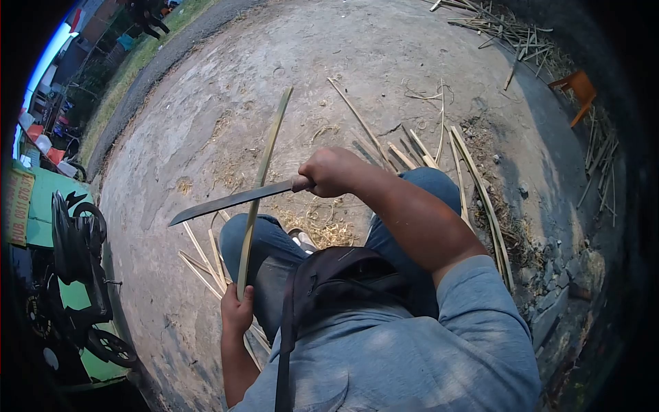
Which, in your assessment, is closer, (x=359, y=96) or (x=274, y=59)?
(x=359, y=96)

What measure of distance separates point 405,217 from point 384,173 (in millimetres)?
81

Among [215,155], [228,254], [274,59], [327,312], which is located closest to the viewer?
[327,312]

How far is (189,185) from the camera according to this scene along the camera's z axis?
918mm

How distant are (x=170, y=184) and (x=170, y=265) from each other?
17.84 inches

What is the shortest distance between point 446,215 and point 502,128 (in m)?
0.913

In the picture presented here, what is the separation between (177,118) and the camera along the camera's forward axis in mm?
1069

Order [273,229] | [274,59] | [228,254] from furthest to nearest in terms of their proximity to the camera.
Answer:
[274,59] → [273,229] → [228,254]

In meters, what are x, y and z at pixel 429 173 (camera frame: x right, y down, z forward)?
(0.189, -0.069, 0.371)

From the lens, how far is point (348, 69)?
3.039 feet

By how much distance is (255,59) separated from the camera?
1.069m

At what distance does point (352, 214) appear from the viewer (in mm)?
789

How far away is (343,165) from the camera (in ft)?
1.113

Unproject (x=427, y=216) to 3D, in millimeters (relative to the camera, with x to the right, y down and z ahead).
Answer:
(136, 10, 275)

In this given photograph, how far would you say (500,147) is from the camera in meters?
0.722

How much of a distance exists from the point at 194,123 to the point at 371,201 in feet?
4.066

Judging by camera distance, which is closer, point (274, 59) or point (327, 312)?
point (327, 312)

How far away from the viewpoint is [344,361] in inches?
8.82

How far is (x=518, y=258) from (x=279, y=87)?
142.4cm

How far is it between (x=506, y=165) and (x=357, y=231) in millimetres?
766

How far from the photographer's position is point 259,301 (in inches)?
16.14

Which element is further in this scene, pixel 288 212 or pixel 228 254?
pixel 288 212

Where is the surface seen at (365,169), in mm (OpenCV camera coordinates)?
(54, -64, 330)
